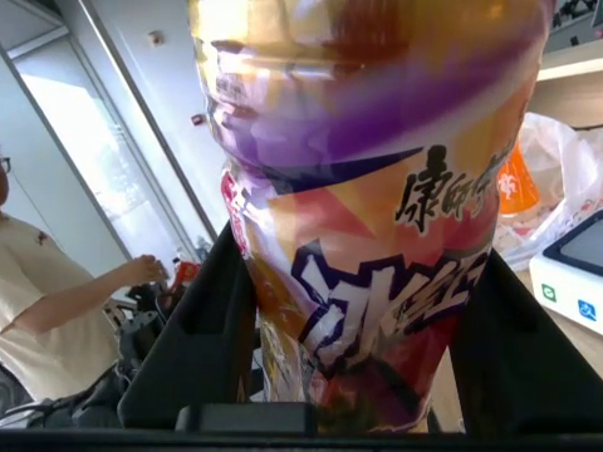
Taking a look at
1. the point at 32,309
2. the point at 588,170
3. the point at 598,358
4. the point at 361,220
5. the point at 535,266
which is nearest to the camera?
the point at 361,220

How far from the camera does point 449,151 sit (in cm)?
6.2

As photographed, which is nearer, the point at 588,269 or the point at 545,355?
the point at 545,355

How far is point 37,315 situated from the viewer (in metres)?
1.04

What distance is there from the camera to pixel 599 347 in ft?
1.14

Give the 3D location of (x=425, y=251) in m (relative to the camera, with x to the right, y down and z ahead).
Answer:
(0.022, 0.005, 0.072)

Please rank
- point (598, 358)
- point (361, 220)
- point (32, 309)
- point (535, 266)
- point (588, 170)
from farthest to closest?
1. point (32, 309)
2. point (588, 170)
3. point (535, 266)
4. point (598, 358)
5. point (361, 220)

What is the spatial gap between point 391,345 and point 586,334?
378 mm

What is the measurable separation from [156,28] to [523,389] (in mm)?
3954

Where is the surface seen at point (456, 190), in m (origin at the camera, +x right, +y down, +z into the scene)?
(0.026, -0.006, 0.067)

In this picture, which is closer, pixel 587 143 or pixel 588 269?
pixel 588 269

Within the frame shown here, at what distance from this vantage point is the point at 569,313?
0.38 m

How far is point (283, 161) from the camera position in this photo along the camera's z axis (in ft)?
0.21

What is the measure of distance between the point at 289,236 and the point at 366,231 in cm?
1.3

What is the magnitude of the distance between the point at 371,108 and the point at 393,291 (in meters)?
0.04

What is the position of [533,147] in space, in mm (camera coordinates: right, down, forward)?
(350, -119, 605)

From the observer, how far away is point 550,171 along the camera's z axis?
0.62 meters

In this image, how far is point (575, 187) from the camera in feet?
1.65

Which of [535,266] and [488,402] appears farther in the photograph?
[535,266]

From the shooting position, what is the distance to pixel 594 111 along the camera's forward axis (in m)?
0.77

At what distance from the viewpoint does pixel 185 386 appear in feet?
0.23
